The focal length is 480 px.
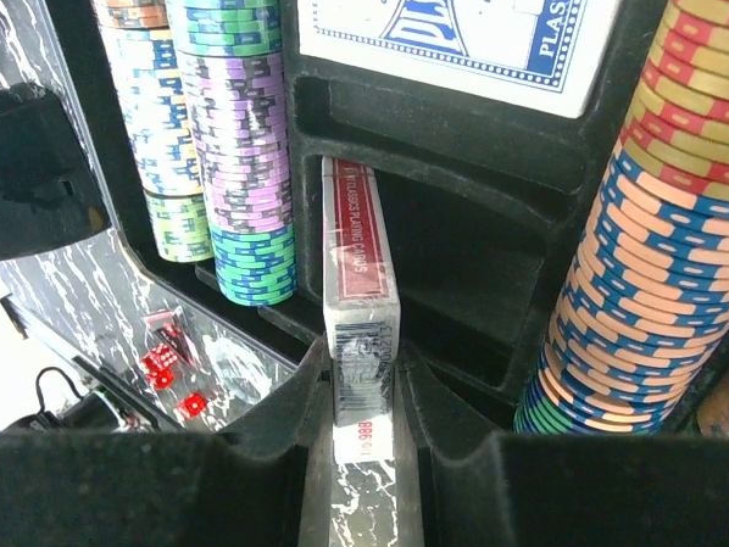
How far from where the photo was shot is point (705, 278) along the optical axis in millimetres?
98

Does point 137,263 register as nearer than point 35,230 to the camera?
Yes

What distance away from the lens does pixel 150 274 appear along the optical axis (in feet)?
0.84

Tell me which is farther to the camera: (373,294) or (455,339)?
(455,339)

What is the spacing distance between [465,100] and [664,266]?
0.07m

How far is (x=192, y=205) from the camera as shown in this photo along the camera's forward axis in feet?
0.72

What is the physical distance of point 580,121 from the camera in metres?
0.12

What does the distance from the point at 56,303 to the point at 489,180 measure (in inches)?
25.21

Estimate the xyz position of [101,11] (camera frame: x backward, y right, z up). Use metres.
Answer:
(-0.175, -0.095, 0.095)

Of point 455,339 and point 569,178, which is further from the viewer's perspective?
point 455,339

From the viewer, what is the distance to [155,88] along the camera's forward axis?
187mm

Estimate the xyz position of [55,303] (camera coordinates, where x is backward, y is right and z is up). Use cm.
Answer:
(-61.9, -40.0, -4.0)

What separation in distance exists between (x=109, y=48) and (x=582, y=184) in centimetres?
17.6

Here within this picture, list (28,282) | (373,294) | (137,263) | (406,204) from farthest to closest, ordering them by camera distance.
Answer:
(28,282) > (137,263) > (406,204) > (373,294)

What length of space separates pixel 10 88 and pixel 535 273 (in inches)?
15.25

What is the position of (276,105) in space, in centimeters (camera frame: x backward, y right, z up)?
(-17.0, -3.1, 5.9)

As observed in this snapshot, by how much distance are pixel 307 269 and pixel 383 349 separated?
0.325 ft

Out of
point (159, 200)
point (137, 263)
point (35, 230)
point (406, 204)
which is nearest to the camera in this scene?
point (406, 204)

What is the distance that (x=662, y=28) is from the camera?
0.09 m

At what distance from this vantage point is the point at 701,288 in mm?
100

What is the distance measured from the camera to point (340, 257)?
0.13m

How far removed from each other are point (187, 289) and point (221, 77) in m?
0.12

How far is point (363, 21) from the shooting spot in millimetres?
137
